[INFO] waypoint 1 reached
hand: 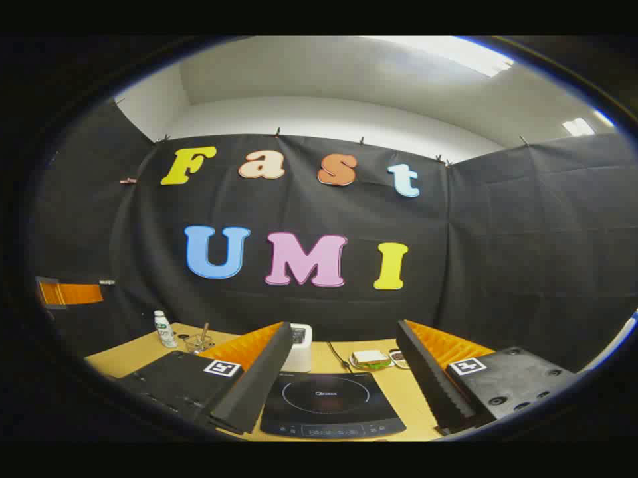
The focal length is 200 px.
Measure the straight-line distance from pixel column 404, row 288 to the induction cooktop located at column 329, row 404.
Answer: Approximately 76.4cm
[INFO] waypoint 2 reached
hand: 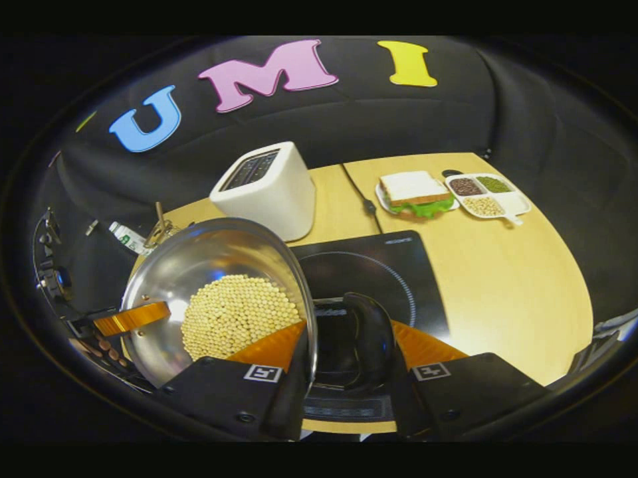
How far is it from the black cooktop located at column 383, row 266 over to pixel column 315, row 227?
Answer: Approximately 17.2cm
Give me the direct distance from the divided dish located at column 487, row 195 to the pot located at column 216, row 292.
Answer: Approximately 48.9cm
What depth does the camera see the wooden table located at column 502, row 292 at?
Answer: Approximately 17.1cm
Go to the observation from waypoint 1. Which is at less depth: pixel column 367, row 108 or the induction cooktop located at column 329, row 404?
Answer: The induction cooktop located at column 329, row 404
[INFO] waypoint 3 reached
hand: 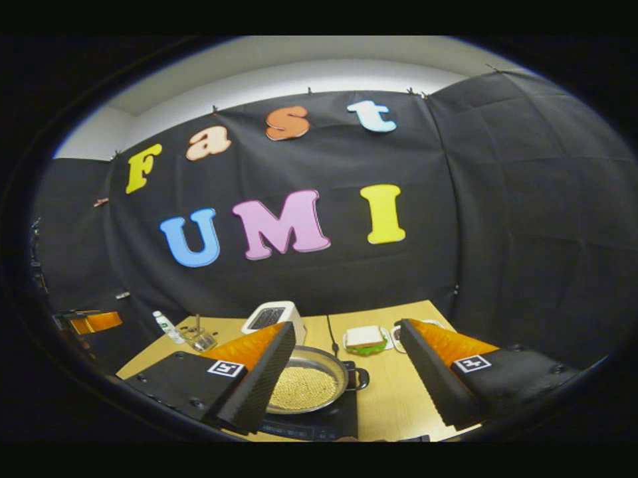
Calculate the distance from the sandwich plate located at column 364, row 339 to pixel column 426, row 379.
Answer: Approximately 45.9cm
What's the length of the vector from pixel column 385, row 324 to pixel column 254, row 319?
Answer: Approximately 43.2cm
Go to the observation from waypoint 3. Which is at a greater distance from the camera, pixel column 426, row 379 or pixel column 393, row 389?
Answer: Pixel column 393, row 389
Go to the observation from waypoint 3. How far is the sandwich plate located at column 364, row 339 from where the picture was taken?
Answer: Approximately 46.6cm
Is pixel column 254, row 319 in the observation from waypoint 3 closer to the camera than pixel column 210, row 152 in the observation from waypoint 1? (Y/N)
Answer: Y
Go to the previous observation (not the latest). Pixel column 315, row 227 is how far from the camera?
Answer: Approximately 36.4cm
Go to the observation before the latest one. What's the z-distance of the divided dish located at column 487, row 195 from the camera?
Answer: Approximately 27.8cm
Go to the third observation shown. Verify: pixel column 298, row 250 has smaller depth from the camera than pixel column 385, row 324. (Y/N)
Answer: N
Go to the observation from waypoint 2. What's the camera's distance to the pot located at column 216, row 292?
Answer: Approximately 21.2cm
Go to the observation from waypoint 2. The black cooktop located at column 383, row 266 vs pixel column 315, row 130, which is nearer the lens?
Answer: The black cooktop located at column 383, row 266
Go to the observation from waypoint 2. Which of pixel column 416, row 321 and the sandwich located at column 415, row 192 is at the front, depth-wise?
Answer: Pixel column 416, row 321
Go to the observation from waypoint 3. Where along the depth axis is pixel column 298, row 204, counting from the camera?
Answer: Approximately 77.6cm
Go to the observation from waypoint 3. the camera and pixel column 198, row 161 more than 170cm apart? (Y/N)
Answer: N
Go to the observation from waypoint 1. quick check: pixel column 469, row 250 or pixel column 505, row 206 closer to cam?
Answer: Pixel column 505, row 206
